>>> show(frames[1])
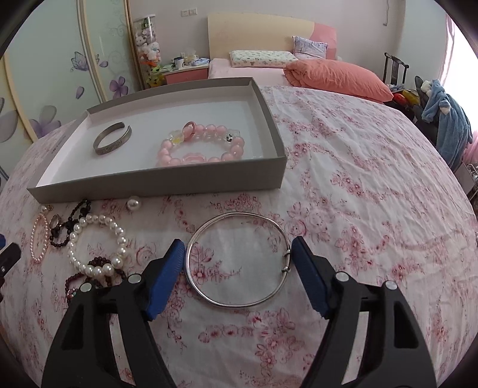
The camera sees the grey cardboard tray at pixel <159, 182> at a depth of 13.4 centimetres.
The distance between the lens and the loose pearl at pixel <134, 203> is 13.8 centimetres.
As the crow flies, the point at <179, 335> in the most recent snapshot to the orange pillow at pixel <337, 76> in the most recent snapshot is 125.5 centimetres.
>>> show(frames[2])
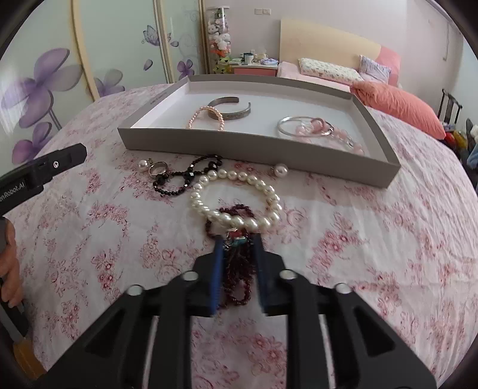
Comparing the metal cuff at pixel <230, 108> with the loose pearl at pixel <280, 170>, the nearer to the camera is the loose pearl.
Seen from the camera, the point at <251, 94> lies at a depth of 29.6 centimetres.
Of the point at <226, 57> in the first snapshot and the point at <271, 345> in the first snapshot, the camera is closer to the point at <271, 345> in the first snapshot.
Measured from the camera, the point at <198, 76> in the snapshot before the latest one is 155.0 centimetres away.
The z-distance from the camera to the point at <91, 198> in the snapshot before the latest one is 14.4 centimetres.
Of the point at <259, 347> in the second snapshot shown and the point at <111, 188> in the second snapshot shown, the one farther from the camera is the point at <111, 188> in the second snapshot shown.
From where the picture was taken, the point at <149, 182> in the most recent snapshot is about 17.2 centimetres away.
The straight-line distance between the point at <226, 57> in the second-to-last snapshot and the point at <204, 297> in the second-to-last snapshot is 219.2 centimetres.
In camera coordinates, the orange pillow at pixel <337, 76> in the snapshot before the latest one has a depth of 82.3 centimetres.
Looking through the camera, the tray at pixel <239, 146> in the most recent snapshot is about 16.8 centimetres away.
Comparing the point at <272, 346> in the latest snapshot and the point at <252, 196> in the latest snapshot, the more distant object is the point at <252, 196> in the latest snapshot.
